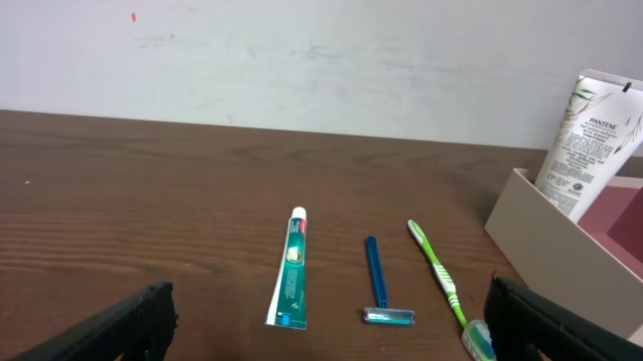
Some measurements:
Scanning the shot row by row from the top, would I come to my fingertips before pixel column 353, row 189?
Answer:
no
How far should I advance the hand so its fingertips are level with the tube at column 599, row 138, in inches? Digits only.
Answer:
8.5
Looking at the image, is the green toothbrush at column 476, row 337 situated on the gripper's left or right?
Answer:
right
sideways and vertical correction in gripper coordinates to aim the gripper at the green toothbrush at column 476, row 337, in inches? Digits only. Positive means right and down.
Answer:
[4.9, 6.2]
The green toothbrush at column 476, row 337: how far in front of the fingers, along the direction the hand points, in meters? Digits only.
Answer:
0.111
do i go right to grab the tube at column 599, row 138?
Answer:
yes
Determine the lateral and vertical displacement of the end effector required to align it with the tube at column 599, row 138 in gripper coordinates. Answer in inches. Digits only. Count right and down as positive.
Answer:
[10.0, 0.9]
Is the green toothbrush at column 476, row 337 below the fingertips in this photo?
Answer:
yes
